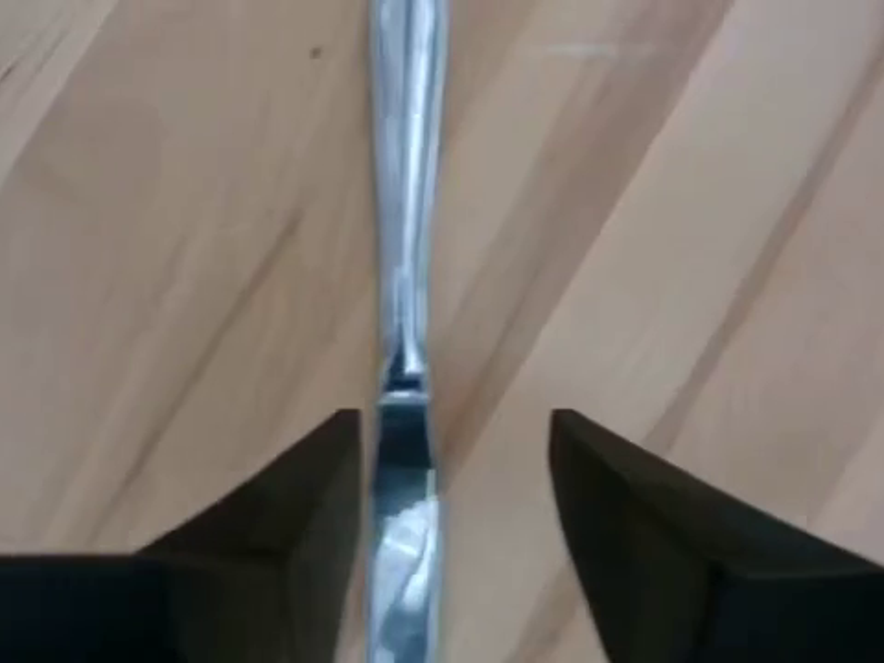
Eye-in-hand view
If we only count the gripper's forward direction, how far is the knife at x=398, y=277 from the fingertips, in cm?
4.9 cm

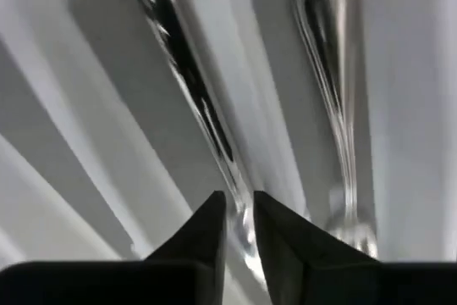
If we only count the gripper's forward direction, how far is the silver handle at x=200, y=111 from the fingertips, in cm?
1.8 cm

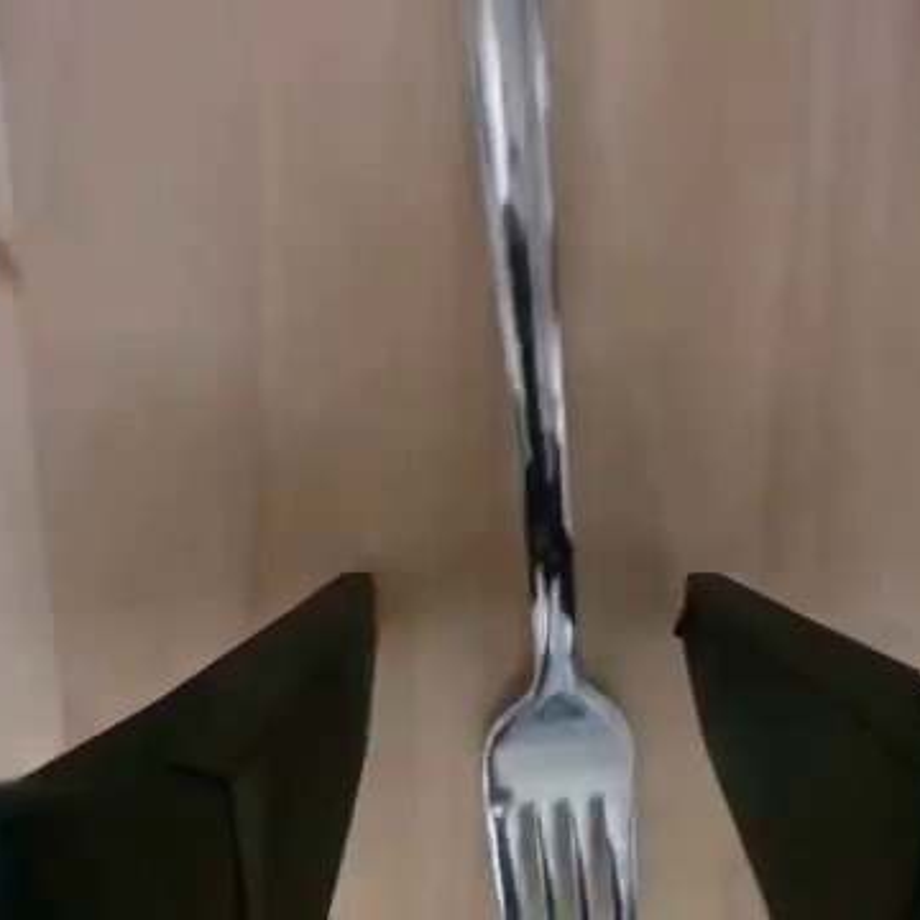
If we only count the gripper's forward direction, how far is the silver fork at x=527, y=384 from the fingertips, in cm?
0.8 cm

